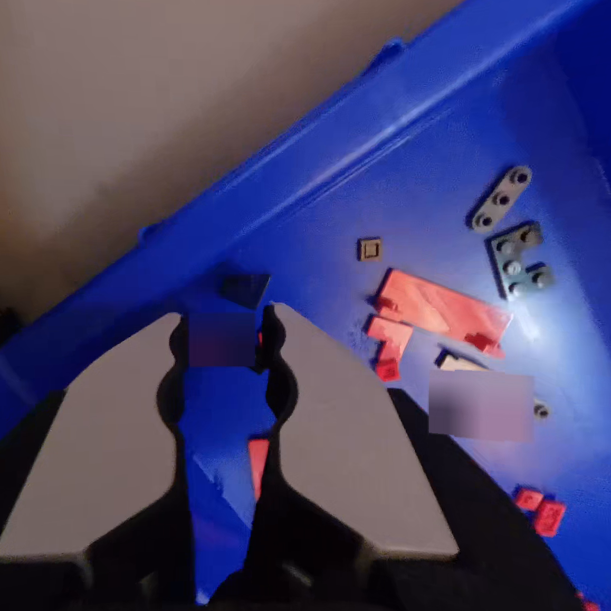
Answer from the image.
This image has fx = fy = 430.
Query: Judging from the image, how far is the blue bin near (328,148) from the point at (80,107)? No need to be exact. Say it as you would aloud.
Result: ten centimetres
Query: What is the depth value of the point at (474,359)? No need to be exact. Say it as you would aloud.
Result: eighteen centimetres
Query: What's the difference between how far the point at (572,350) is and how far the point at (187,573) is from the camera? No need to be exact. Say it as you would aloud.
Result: four centimetres
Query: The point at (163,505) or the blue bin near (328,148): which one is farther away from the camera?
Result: the blue bin near (328,148)
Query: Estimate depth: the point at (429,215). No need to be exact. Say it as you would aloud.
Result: sixteen centimetres
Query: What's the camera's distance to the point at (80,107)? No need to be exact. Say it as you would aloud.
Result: fourteen centimetres
